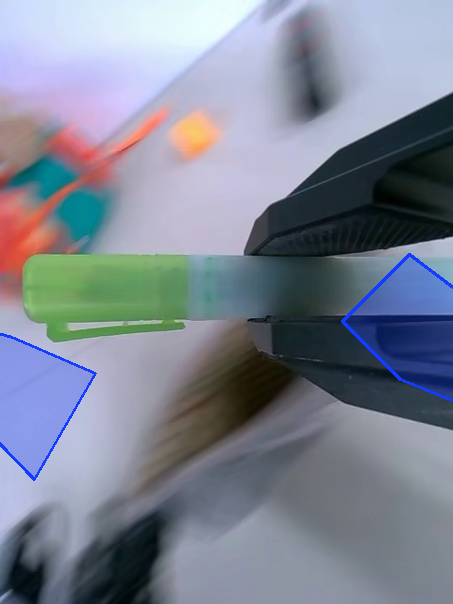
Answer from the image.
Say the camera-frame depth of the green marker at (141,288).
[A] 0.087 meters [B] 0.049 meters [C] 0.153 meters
[A]
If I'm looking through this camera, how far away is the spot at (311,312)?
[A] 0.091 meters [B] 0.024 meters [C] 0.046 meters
[A]
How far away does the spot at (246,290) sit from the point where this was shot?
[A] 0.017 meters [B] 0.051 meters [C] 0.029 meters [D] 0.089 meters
[D]
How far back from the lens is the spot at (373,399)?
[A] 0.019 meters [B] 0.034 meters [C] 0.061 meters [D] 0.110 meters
[C]
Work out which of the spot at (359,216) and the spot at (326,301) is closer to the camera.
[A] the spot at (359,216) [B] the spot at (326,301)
[A]
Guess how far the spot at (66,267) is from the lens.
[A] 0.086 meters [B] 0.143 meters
[A]
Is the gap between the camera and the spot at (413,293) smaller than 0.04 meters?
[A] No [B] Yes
[A]
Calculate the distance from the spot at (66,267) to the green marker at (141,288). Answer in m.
0.018 meters
